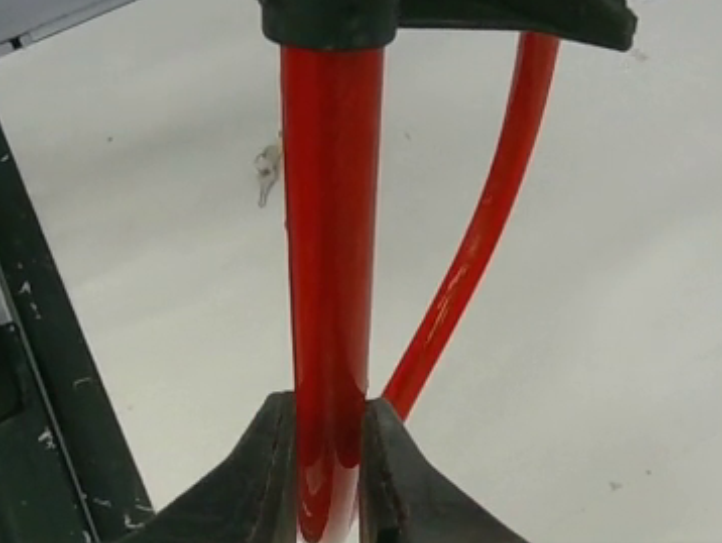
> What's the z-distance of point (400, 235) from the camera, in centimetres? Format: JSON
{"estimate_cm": 58.7}
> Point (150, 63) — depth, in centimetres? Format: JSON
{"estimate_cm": 68.0}
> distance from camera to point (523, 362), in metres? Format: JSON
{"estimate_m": 0.535}
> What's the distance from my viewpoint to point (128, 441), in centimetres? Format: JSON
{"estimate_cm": 52.0}
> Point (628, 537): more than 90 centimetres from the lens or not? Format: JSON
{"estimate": false}
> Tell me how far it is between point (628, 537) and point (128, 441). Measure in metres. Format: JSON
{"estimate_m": 0.326}
